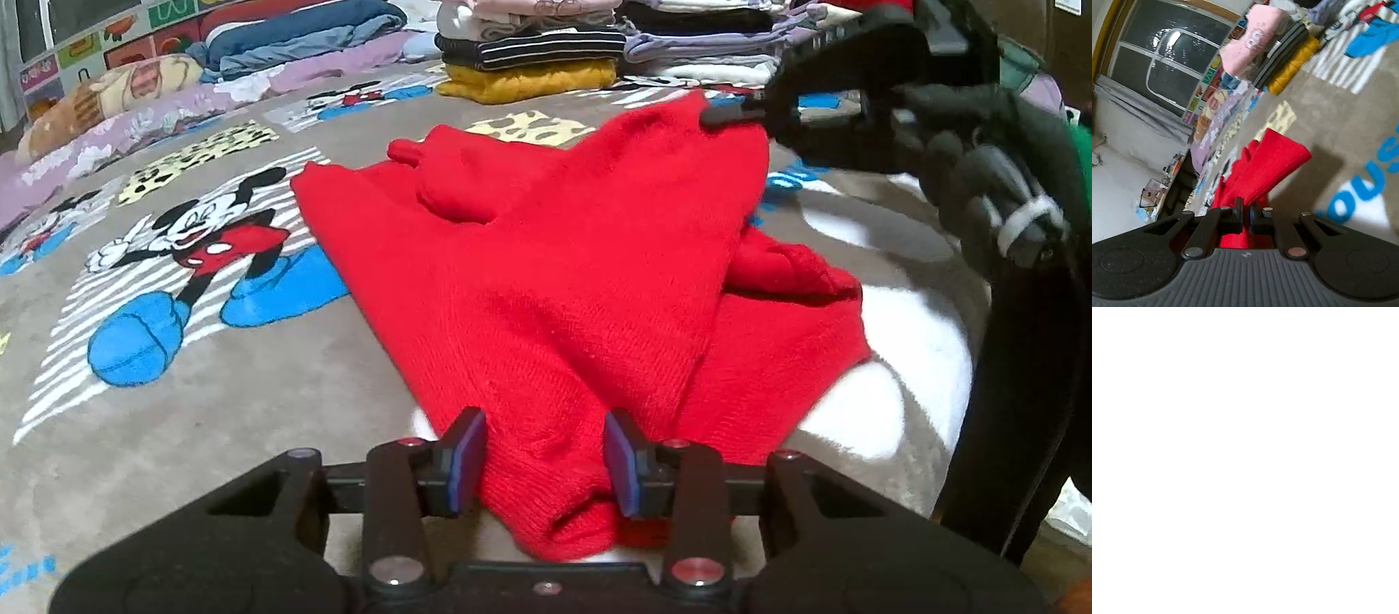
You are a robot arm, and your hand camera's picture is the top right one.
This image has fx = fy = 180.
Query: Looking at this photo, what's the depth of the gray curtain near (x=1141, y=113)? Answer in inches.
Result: 66
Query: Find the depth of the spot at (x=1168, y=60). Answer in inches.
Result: 60
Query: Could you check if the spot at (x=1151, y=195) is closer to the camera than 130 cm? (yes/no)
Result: No.
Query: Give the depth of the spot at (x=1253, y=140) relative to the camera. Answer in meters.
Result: 0.39
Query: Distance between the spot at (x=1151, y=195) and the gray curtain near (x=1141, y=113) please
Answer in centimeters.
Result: 96
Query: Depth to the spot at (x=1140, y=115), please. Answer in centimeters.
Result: 167
